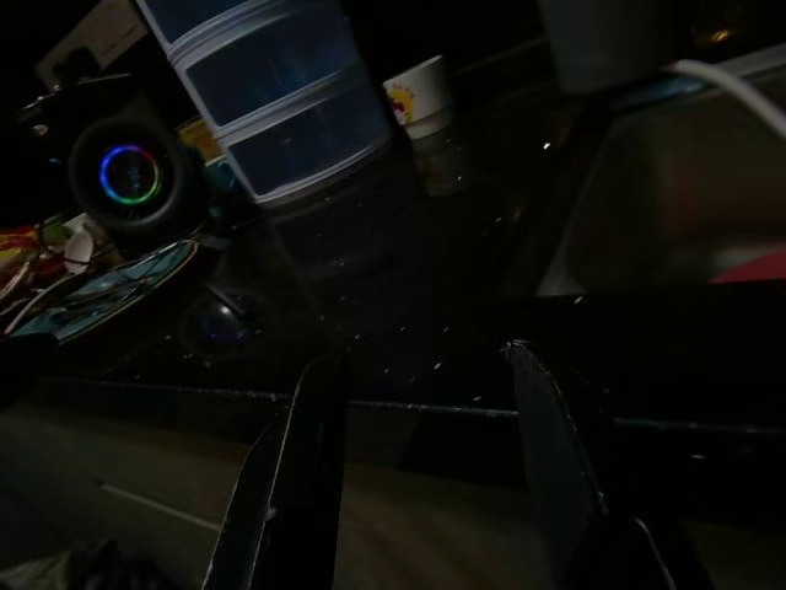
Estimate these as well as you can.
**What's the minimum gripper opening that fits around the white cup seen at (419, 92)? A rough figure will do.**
about 8 centimetres

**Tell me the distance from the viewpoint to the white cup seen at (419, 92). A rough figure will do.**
about 63 centimetres

